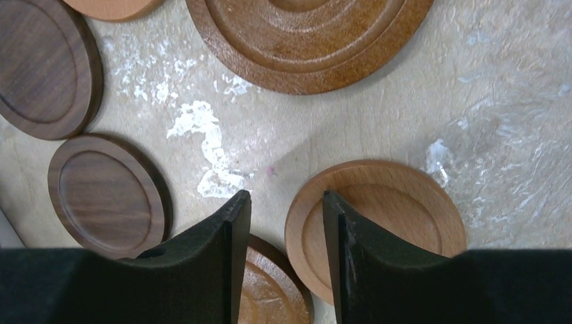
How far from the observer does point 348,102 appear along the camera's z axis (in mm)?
143

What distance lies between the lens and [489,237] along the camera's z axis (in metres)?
0.144

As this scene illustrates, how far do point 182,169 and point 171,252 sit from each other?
0.110 meters

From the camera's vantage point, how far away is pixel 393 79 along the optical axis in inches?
5.32

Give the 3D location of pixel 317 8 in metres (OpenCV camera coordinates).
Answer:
(0.013, -0.064, 0.127)

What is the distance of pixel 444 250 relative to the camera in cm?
14.3

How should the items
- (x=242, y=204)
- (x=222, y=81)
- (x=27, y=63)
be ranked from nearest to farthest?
(x=242, y=204) → (x=222, y=81) → (x=27, y=63)

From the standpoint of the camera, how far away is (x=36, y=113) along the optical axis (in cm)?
18.5

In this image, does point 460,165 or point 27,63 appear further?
point 27,63

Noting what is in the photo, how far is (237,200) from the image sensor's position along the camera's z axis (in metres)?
0.126

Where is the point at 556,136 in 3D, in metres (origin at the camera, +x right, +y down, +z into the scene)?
(0.114, -0.011, 0.125)

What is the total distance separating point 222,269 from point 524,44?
0.142 metres

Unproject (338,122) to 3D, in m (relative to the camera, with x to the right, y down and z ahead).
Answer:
(0.025, -0.019, 0.147)

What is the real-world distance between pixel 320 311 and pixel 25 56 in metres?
0.229

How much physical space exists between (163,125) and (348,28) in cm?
11.2

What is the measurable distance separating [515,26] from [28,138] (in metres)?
0.279

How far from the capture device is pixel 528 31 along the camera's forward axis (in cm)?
11.8

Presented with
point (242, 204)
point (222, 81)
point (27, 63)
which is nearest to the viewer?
point (242, 204)

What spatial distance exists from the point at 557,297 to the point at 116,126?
0.660ft

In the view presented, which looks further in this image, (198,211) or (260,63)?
(198,211)

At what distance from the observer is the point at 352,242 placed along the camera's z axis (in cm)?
8.4

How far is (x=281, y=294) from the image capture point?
6.86 inches

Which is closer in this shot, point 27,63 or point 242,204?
point 242,204
